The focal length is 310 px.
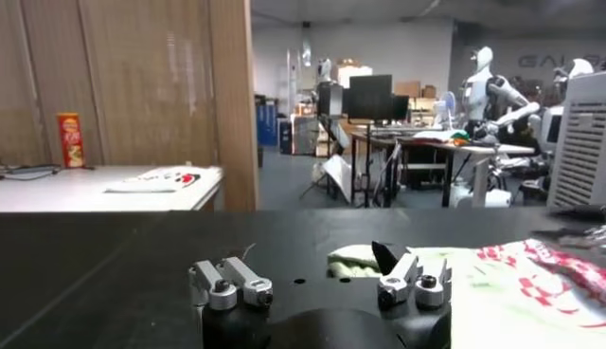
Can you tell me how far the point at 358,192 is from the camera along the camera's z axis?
3520 mm

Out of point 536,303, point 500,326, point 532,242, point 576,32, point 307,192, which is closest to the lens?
point 500,326

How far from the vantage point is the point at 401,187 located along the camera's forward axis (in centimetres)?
396.9

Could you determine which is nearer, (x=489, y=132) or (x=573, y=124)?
(x=573, y=124)

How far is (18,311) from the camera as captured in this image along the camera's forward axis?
351mm

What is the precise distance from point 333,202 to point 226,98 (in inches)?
91.19

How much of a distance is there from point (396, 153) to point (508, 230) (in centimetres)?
172.1

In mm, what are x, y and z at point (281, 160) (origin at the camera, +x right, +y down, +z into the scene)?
(-412, -283, 5952)

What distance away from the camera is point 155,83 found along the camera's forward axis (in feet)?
4.444

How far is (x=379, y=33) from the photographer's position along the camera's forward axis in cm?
695.0

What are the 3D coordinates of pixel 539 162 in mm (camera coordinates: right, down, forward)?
(1202, -66, 1570)

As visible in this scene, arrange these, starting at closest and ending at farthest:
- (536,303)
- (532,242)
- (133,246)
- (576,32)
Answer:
(536,303)
(532,242)
(133,246)
(576,32)

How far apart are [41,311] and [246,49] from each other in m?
0.865

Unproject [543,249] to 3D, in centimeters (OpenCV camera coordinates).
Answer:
(30.4, 9.4, 39.1)

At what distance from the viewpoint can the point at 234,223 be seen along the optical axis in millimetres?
618

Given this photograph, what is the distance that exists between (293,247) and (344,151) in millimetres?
3911

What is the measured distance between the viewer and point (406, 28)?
6881 millimetres

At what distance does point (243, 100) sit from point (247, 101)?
1.63 inches

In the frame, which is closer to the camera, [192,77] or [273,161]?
[192,77]

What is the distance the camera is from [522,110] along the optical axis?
2495 mm

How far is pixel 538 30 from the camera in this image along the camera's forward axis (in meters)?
6.568

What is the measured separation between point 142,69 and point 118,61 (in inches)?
3.70

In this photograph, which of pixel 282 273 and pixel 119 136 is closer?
pixel 282 273
